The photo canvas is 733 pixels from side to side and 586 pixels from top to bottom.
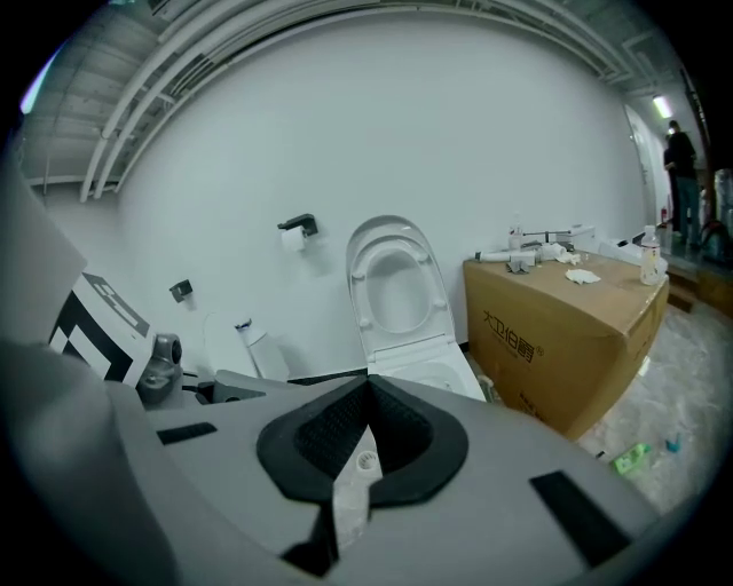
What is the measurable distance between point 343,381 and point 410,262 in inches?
25.29

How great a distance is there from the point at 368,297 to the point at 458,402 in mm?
598

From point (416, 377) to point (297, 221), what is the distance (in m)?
0.89

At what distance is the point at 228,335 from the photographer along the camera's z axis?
0.72 meters

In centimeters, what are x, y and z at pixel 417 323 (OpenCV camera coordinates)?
(20.2, 13.5, 69.4)

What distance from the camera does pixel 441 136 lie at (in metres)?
0.70

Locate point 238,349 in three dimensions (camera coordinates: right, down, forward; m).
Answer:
(-0.655, 0.297, 0.726)

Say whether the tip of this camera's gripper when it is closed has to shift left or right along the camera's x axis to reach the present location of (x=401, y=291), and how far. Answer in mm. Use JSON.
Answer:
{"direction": "right", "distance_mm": 142}

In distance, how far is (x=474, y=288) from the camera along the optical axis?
0.83 metres

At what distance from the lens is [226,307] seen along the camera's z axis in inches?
40.52

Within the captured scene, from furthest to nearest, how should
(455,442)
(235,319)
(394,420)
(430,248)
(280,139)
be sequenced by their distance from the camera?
(235,319) > (280,139) > (430,248) > (394,420) > (455,442)

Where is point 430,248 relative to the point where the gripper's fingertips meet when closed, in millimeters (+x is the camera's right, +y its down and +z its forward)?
(236, -210, 510)

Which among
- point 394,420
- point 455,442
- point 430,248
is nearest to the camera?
point 455,442

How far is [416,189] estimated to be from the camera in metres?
0.80

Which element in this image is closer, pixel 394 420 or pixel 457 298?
pixel 394 420

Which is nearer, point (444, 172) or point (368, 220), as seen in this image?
point (368, 220)

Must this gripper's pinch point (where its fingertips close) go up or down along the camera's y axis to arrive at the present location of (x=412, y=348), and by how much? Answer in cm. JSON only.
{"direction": "down", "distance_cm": 18.3}

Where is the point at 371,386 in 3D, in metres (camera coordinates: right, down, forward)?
(0.002, 0.057, 0.095)

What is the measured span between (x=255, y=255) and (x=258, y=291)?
0.740 feet

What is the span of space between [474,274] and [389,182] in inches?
25.15

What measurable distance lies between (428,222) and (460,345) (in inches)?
33.28

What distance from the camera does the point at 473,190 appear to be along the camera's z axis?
2.577 feet

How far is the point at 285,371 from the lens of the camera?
3.062 feet

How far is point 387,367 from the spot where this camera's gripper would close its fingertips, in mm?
600

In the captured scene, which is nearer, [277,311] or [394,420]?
[394,420]

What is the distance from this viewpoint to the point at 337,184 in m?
0.81

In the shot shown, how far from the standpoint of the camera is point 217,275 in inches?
37.64
